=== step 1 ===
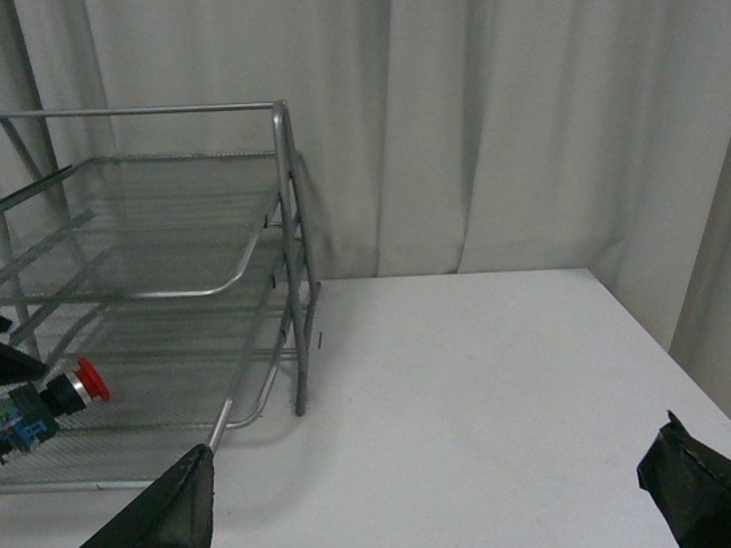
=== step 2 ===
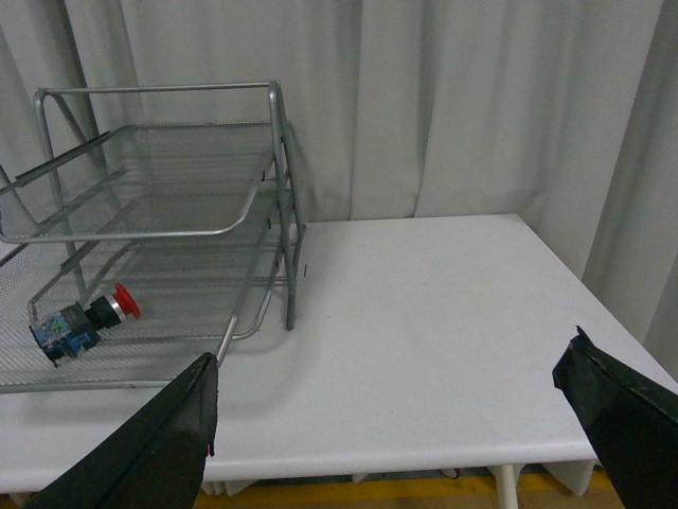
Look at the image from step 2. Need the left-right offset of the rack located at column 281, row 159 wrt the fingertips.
Left: 7.9 cm
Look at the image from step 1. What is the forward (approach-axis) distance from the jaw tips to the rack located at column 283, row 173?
Roughly 42.3 cm
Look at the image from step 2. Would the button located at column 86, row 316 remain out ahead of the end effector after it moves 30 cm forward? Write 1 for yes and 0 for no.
0
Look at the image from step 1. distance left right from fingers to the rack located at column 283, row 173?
Left: 8.6 cm
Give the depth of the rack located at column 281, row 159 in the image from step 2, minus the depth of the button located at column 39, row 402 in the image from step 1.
15.1 cm
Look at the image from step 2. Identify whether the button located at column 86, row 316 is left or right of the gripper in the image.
Left
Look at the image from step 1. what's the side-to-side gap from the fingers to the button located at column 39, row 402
Left: 22.6 cm
